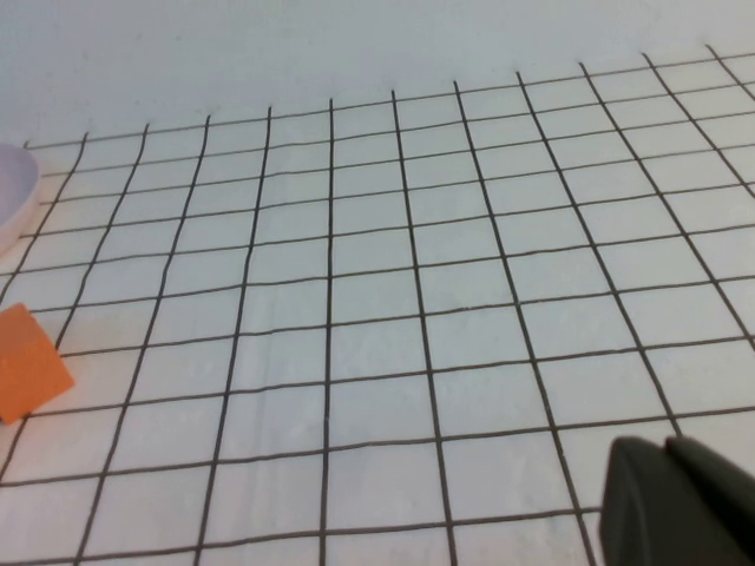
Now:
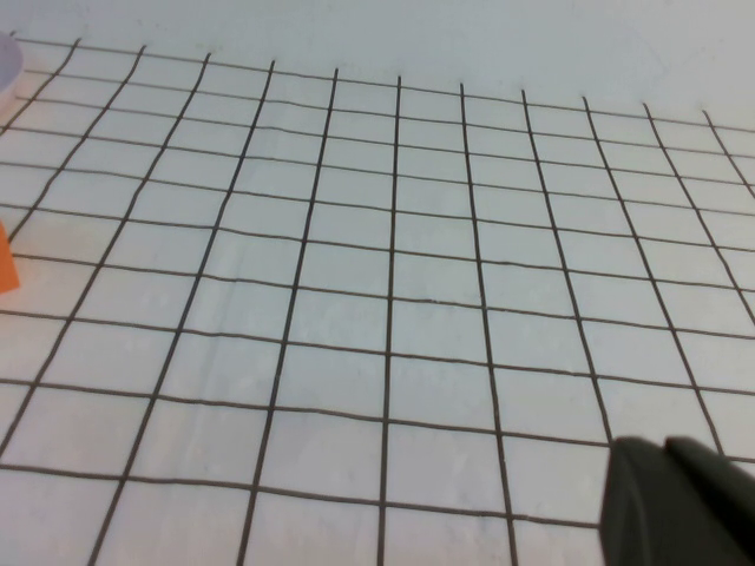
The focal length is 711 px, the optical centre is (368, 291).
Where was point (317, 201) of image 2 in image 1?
[335, 234]
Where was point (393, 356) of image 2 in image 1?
[435, 373]
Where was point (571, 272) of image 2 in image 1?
[599, 246]
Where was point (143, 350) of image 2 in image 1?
[196, 420]
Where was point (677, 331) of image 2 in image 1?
[720, 282]
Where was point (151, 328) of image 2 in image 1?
[201, 396]
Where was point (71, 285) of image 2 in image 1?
[121, 372]
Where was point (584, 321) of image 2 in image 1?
[621, 293]
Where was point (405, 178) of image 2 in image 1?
[416, 191]
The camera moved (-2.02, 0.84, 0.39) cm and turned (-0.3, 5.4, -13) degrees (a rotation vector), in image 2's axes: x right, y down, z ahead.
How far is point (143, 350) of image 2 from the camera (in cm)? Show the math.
Same point in image 1: (196, 420)
Lens distortion: small
With the camera's turn undone = (196, 420) rotated by (0.3, -5.4, 13) degrees = (99, 369)
Parallax in x = 99 - 143 = -44 px
Pixels from centre = 99 - 368 = -269 px
Depth = (focal length * move right - pixels from centre * move ahead) / parallax = (711 * (-2.02) - (-269) * 0.39) / (-44) = (-1436.22 - (-104.91)) / (-44) = -1331.31 / (-44) = 30.3 cm
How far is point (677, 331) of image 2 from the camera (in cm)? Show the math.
Same point in image 1: (720, 282)
Lens distortion: small
With the camera's turn undone = (720, 282) rotated by (0.3, -5.4, 13) degrees = (634, 348)
Parallax in x = 634 - 677 = -43 px
Pixels from centre = 634 - 368 = 266 px
Depth = (focal length * move right - pixels from centre * move ahead) / parallax = (711 * (-2.02) - 266 * 0.39) / (-43) = (-1436.22 - 103.74) / (-43) = -1539.96 / (-43) = 35.8 cm
